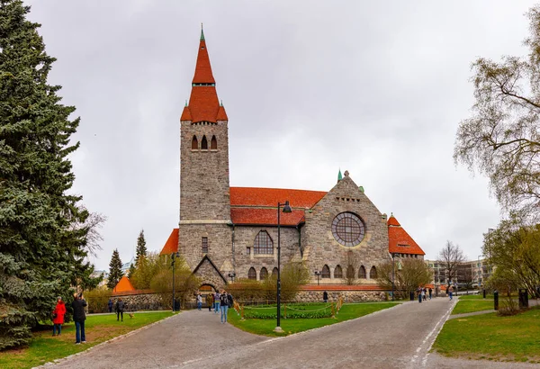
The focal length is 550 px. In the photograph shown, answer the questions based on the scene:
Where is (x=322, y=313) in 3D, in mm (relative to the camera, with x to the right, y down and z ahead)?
(2705, 6636, 28172)

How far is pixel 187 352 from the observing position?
1664 cm

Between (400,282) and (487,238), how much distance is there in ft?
70.5

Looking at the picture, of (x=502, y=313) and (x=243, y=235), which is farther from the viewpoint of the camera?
(x=243, y=235)

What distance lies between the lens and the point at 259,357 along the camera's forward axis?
1489 centimetres

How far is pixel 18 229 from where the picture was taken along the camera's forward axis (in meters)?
17.1

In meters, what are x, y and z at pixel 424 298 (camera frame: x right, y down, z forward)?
(13.64, 10.06, 48.47)

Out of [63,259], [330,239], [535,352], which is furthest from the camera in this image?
[330,239]

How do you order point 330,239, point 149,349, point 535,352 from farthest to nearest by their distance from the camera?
1. point 330,239
2. point 149,349
3. point 535,352

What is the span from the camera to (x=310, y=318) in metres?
27.3

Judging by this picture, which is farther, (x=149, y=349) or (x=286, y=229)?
(x=286, y=229)

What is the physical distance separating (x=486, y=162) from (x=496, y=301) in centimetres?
1011

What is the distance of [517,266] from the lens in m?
29.3

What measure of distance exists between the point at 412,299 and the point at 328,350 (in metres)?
33.8

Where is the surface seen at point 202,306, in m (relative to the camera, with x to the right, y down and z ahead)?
(-5.73, 10.42, 46.84)

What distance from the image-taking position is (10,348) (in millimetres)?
16328

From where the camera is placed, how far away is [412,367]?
13.0 meters

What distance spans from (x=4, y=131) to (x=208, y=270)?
1396 inches

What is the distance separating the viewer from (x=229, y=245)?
55844 millimetres

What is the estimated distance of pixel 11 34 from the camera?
1998 cm

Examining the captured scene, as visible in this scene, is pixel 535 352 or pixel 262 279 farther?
pixel 262 279

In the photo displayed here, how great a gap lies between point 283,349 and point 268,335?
427 cm

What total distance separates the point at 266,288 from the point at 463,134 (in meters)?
24.5
